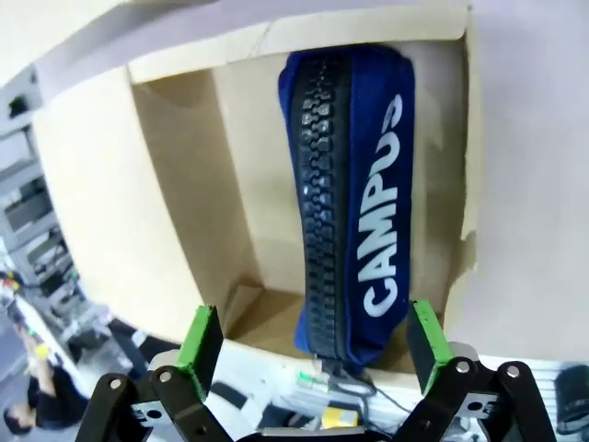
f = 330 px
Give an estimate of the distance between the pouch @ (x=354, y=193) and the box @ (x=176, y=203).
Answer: 13.2 centimetres
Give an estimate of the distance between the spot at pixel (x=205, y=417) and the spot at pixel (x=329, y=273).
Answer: 10.1 centimetres
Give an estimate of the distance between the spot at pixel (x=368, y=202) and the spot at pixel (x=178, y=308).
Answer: 18.9 centimetres
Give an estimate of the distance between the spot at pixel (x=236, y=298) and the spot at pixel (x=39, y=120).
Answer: 26.4 centimetres
